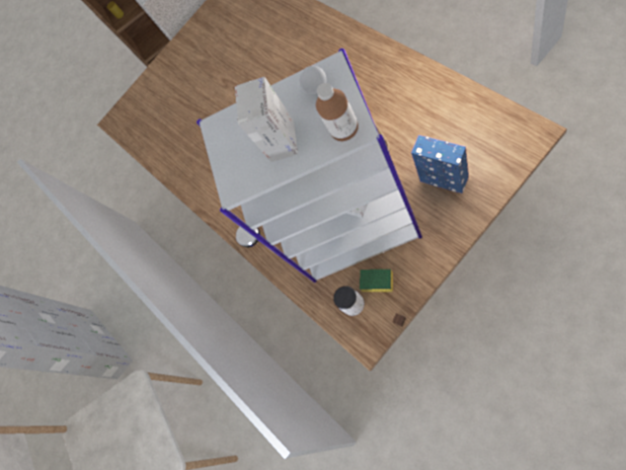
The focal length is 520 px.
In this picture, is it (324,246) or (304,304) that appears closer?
(324,246)

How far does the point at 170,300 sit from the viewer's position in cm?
193.8

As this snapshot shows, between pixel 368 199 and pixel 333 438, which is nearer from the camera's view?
pixel 368 199

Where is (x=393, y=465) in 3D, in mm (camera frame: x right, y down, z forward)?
(318, 911, 2069)

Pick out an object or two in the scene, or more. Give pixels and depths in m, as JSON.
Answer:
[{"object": "box", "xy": [266, 119], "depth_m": 1.012}, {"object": "sponge", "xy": [376, 280], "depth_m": 1.651}, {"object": "can", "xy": [246, 238], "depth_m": 1.856}]

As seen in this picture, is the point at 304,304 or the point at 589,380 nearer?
the point at 304,304

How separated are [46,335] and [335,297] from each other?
4.334ft

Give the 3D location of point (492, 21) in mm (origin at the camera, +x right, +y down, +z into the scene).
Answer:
(878, -1047, 2566)

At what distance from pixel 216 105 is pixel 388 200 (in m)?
1.003

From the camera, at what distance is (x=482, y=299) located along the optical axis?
216.4cm

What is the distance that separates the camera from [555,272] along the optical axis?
83.05 inches

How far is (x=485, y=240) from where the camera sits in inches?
88.09

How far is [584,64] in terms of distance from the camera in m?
2.349

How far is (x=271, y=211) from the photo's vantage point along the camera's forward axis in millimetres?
1275

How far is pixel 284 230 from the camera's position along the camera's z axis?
1396 millimetres

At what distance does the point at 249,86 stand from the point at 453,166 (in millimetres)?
735

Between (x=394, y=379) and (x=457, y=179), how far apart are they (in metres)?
0.964

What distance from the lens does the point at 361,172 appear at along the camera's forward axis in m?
1.232
